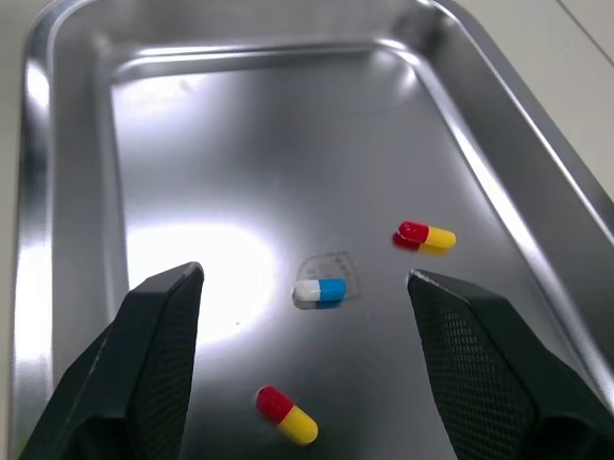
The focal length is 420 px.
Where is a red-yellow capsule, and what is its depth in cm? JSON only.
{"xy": [296, 425], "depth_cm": 12.5}
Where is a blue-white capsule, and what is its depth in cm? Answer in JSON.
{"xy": [310, 290], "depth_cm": 15.2}
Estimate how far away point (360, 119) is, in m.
0.205
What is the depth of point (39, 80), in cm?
15.7
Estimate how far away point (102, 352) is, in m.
0.065
